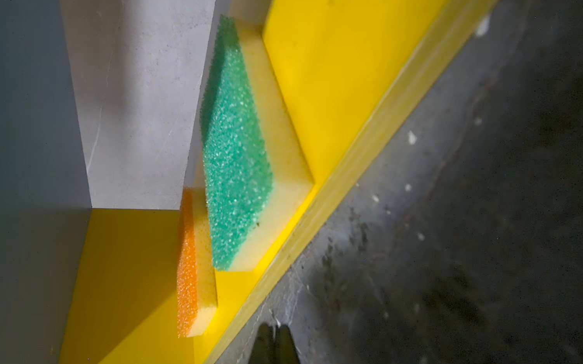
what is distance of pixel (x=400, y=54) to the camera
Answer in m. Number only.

0.066

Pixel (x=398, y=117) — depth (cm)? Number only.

7.5

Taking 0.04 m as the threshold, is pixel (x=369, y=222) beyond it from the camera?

yes

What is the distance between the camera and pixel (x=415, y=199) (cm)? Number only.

7.2

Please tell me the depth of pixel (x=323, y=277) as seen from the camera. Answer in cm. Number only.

10.4

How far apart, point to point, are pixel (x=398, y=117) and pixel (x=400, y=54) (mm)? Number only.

16

